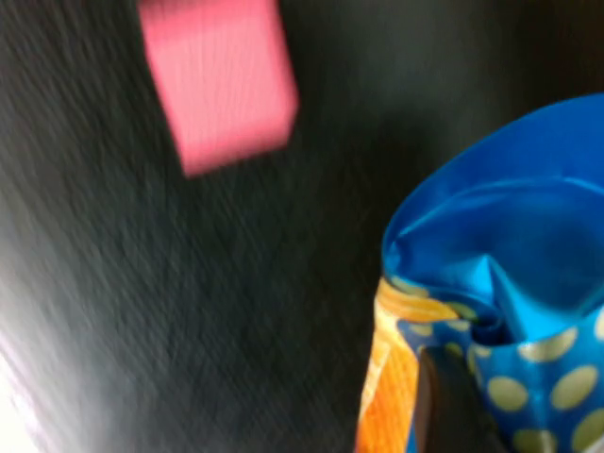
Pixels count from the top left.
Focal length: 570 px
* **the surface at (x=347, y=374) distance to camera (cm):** 25.1
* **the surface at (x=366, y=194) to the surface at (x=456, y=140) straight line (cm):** 4.4
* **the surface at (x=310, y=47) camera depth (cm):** 22.2
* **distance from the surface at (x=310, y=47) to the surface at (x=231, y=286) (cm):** 10.0
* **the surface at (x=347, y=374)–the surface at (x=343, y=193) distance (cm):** 8.0
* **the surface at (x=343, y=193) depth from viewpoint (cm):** 23.4
